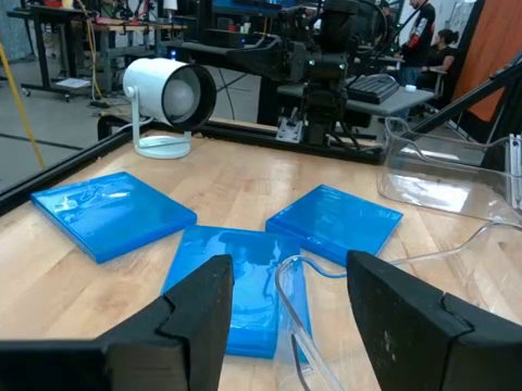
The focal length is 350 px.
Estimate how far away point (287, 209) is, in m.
0.496
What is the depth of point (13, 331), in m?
0.285
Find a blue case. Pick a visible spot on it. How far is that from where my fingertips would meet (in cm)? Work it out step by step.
Where the fingertips would meet: pixel (287, 260), depth ≈ 11.0 cm
Blue case: pixel (337, 223), depth ≈ 47.8 cm
Ahead = object depth − fingertip depth = 47.8 − 11.0 = 36.8 cm
Right of the fingertips ≈ 10.2 cm
Down from the fingertips ≈ 1.3 cm
Straight-line distance = √(ahead² + right² + down²) = √(36.8² + 10.2² + 1.3²) = 38.2 cm
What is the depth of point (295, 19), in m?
0.558
